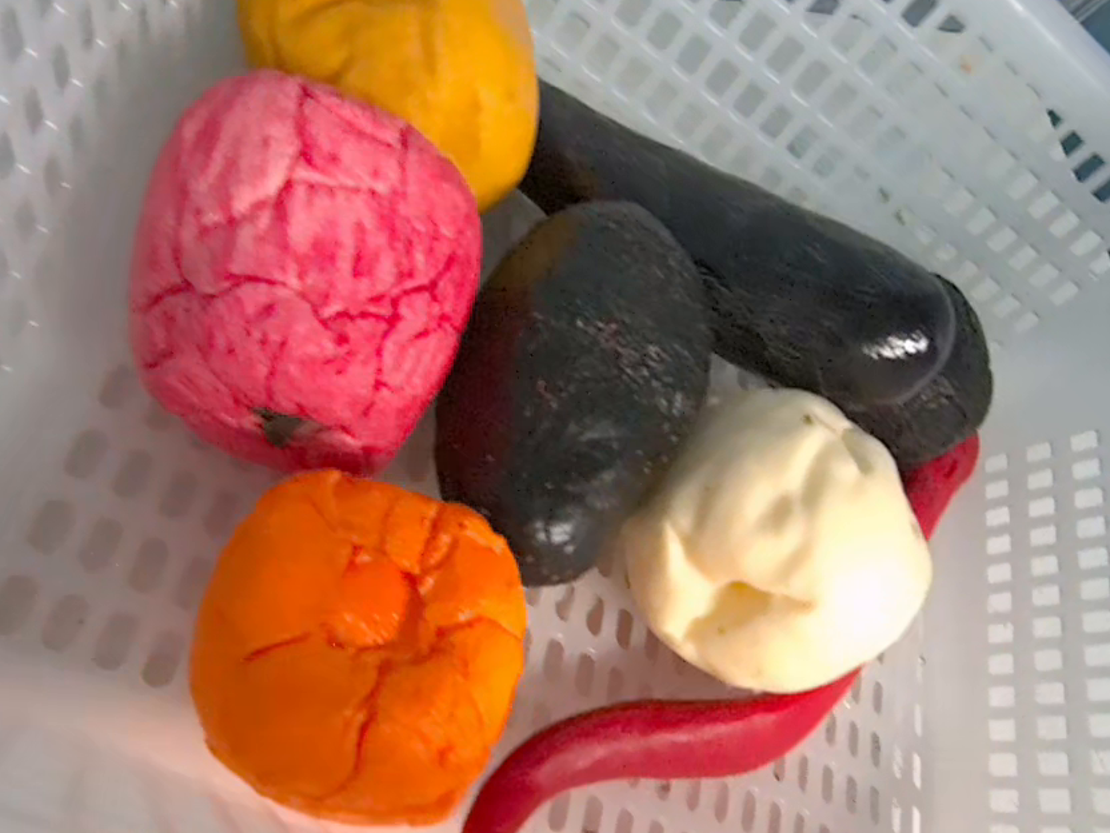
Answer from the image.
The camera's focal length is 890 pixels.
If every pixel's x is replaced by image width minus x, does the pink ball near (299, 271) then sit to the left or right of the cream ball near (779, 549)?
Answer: right
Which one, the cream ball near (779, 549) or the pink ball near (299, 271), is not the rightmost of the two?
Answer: the pink ball
